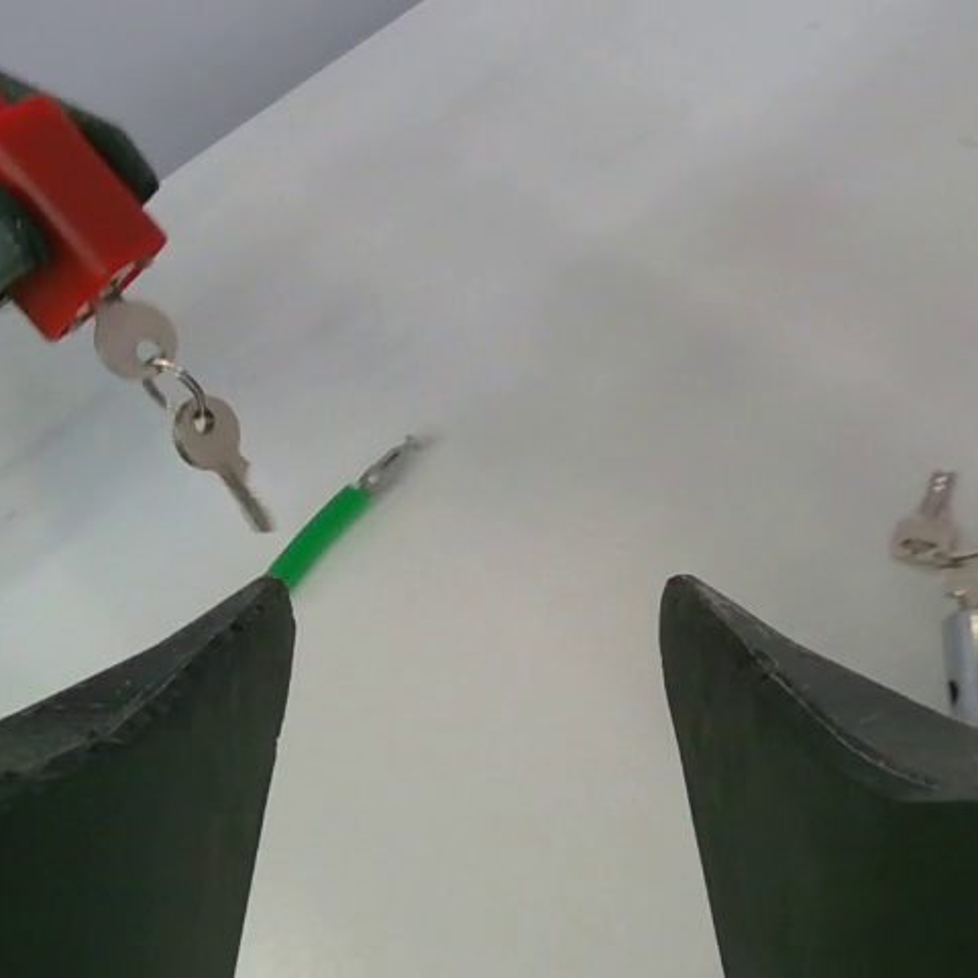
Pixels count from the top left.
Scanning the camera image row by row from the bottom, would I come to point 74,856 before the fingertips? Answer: yes
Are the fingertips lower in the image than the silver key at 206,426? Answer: yes
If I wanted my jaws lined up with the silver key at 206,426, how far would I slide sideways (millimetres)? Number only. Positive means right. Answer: -52
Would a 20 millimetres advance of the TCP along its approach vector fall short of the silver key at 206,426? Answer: yes
